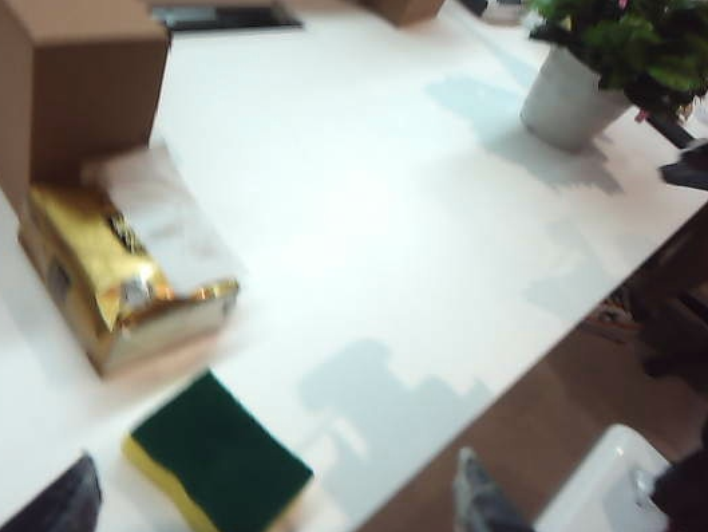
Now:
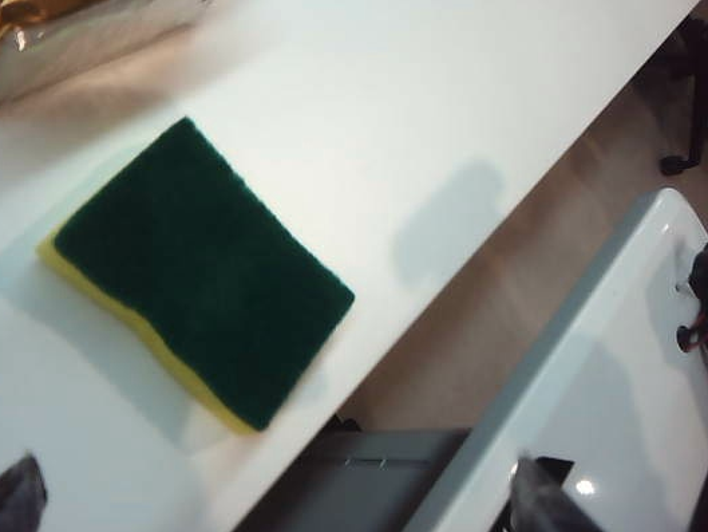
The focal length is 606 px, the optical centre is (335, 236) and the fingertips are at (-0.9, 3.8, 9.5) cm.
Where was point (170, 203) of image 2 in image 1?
[197, 416]
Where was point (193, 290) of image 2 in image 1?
[206, 464]
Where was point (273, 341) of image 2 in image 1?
[254, 496]
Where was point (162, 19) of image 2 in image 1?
[198, 325]
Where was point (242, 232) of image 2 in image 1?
[240, 434]
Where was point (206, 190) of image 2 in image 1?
[219, 410]
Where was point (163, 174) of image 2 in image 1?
[194, 400]
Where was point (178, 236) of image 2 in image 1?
[201, 434]
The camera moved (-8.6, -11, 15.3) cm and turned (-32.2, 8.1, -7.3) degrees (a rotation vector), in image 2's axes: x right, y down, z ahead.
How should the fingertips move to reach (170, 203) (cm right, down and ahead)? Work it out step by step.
In image 1: (197, 416)
Lens distortion: small
With the camera's turn undone = (197, 416) rotated by (32.2, -8.1, 7.3) degrees = (100, 40)
Parallax in y = 40 − 203 = -163 px
Pixels from centre = 40 − 236 = -196 px
Depth = (focal length × move down − pixels from centre × move ahead) ÷ parallax = (606 × (-11) − (-196) × 15.3) ÷ (-163) = (-6666 − (-2998.8)) ÷ (-163) = -3667.2 ÷ (-163) = 22.5 cm
Right of the camera = (x − centre x) × depth ÷ focal length = (170 − 335) × 22.5 ÷ 606 = -6.1 cm
Down from the camera = (y − centre y) × depth ÷ focal length = (203 − 236) × 22.5 ÷ 606 = -1.2 cm
From the fingertips = (right, down, depth) − fingertips = (-6.1, -1.2, 22.5) − (-0.9, 3.8, 9.5) = (-5.2, -5.0, 13.0) cm
Would the fingertips close on that exact spot? no
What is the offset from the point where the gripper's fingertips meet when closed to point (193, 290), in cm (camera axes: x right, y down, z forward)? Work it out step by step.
In image 1: (206, 464)
Lens distortion: small
With the camera's turn undone = (206, 464) rotated by (32.2, -8.1, 7.3) degrees = (112, 90)
Parallax in y = 90 − 290 = -200 px
Pixels from centre = 90 − 236 = -146 px
Depth = (focal length × move down − pixels from centre × move ahead) ÷ parallax = (606 × (-11) − (-146) × 15.3) ÷ (-200) = (-6666 − (-2233.8)) ÷ (-200) = -4432.2 ÷ (-200) = 22.2 cm
Right of the camera = (x − centre x) × depth ÷ focal length = (193 − 335) × 22.2 ÷ 606 = -5.2 cm
Down from the camera = (y − centre y) × depth ÷ focal length = (290 − 236) × 22.2 ÷ 606 = 2.0 cm
From the fingertips = (right, down, depth) − fingertips = (-5.2, 2.0, 22.2) − (-0.9, 3.8, 9.5) = (-4.3, -1.8, 12.7) cm
Would the fingertips close on that exact spot? no
